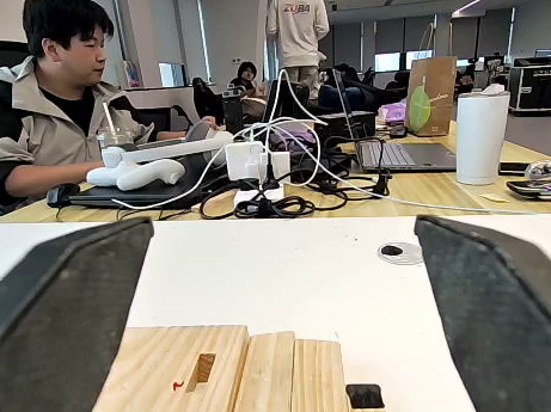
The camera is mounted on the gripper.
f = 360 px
- How far away from the viewer does the surface at (x=72, y=188) sit in millimeters? A rough figure will do. Just the number.
= 785
- Can you tell if the surface at (x=521, y=262) is more than 30 mm away from the camera? Return a boolean.
= true
- What distance separates the surface at (x=166, y=399) from the camera in millimeters? A rough figure will do. Just the number.
= 234
- Tell me the distance from the camera to the surface at (x=414, y=363). [millimeters] A rough figure will do. Just the number.
= 279
- Guess how far the surface at (x=444, y=82) is from the lens. [millimeters] A rough figure will do. Just the number.
= 1227
- Estimate depth: the surface at (x=526, y=190). [millimeters] A rough figure will do. Just the number.
= 605
- Estimate depth: the surface at (x=289, y=318). [millimeters] A rough figure will do. Just the number.
= 346
